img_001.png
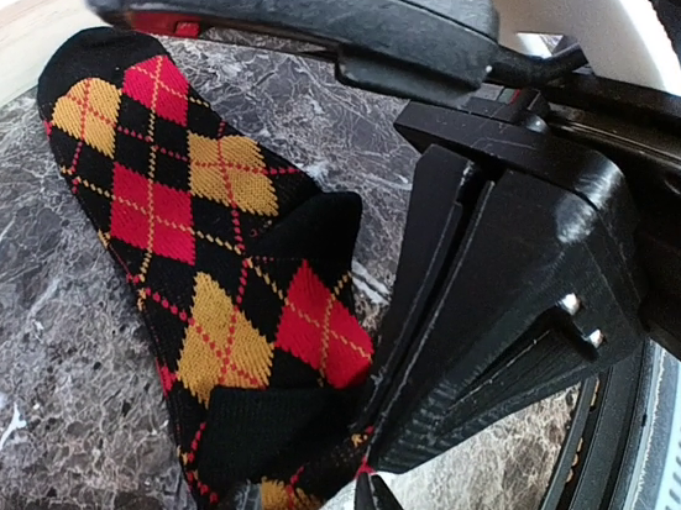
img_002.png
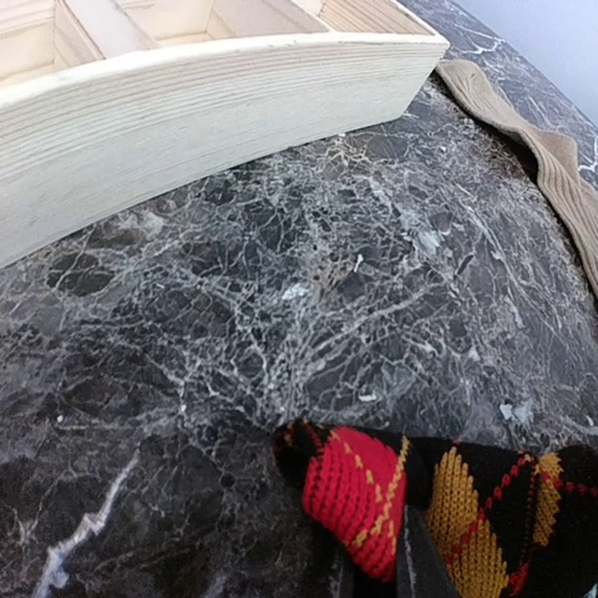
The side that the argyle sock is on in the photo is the right.
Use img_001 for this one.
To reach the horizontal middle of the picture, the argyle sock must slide right.
